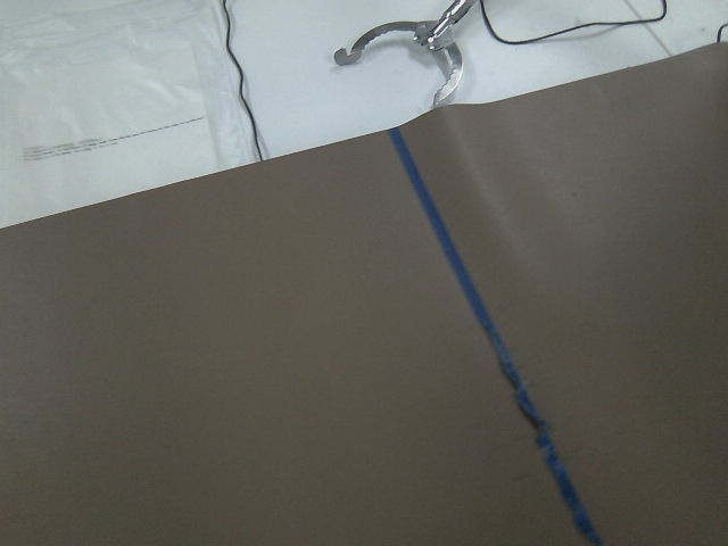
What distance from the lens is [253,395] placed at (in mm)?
342

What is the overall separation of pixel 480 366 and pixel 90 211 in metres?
0.31

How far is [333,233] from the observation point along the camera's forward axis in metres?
0.40

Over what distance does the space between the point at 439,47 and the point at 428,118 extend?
16.9 centimetres

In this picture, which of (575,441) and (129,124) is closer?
(575,441)

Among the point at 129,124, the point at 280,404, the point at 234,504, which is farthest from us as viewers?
the point at 129,124

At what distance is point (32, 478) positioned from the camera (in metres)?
0.32

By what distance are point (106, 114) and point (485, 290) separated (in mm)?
426

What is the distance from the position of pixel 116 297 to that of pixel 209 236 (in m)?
0.08

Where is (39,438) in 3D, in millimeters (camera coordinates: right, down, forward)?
(-206, 103, 333)

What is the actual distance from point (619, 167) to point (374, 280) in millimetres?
222

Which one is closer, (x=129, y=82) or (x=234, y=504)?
(x=234, y=504)

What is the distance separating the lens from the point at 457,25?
594 millimetres

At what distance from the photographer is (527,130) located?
1.453 ft

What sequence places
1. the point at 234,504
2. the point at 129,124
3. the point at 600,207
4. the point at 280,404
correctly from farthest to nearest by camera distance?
the point at 129,124 → the point at 600,207 → the point at 280,404 → the point at 234,504

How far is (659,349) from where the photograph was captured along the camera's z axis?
35.5cm

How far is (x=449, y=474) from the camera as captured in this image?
0.32 meters

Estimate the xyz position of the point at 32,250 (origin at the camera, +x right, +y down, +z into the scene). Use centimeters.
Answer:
(-24.7, -1.9, 39.2)

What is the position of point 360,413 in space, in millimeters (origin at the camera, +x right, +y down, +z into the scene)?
(-3, 87, 336)

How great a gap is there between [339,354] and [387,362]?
3.2 centimetres

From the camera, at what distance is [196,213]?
15.96 inches

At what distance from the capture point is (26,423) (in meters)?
0.34

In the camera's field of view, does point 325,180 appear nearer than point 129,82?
Yes
